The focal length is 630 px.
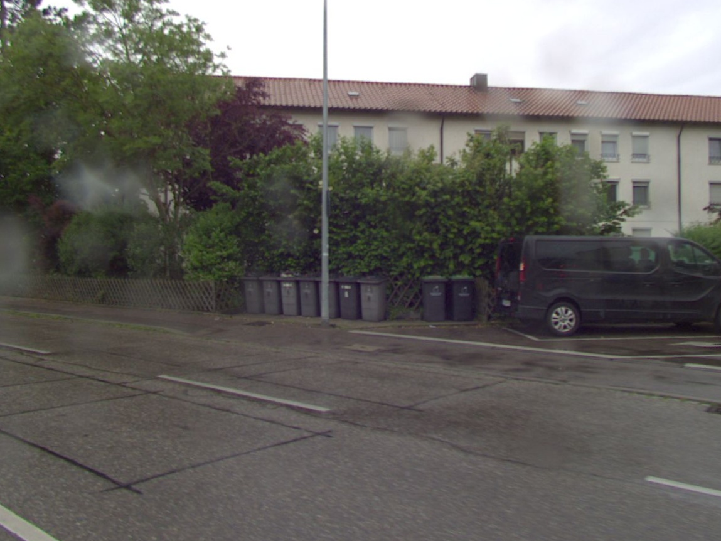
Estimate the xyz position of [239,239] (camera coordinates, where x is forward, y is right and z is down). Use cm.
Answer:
(1707, -332, -83)

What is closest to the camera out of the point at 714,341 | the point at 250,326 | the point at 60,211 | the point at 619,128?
the point at 714,341

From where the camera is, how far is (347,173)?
53.3 feet

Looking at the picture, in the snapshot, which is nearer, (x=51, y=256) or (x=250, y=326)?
(x=250, y=326)

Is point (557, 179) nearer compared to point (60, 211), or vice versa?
point (557, 179)

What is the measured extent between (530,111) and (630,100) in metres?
8.76

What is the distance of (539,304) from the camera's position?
1225 cm

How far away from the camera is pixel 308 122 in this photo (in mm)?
32709

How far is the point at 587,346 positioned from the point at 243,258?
9.60 meters

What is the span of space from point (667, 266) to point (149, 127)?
13665mm

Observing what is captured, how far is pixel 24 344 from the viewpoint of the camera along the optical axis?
36.8 ft

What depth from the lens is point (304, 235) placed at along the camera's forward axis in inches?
656

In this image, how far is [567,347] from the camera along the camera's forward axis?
1172 centimetres

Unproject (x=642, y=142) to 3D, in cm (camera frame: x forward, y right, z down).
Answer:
(3595, 1628, -721)

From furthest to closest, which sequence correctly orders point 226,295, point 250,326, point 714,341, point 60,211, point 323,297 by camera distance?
point 60,211 → point 226,295 → point 323,297 → point 250,326 → point 714,341

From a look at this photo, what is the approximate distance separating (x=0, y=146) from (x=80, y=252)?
5869 mm

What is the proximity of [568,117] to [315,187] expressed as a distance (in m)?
23.8

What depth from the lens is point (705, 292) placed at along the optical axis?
12497mm

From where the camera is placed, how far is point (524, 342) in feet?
38.9

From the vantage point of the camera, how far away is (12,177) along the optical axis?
2553 centimetres

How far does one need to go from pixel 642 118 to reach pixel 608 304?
27.4 metres

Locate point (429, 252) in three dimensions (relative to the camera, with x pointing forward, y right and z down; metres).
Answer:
(15.04, 1.66, -0.42)

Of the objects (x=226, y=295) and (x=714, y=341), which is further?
(x=226, y=295)
